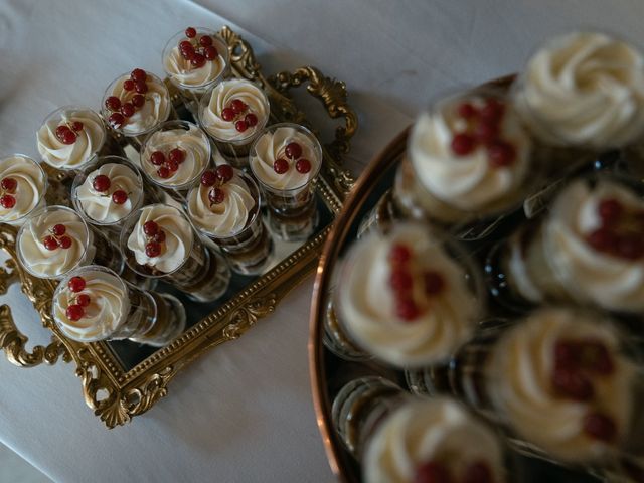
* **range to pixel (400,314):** 218 mm
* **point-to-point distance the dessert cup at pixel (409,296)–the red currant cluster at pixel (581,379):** 61 mm
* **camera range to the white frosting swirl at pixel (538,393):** 217 mm
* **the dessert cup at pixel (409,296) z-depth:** 220 mm
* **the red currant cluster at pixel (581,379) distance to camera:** 214 mm
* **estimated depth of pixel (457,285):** 227 mm
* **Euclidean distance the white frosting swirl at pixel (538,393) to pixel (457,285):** 44 mm
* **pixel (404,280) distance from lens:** 217 mm
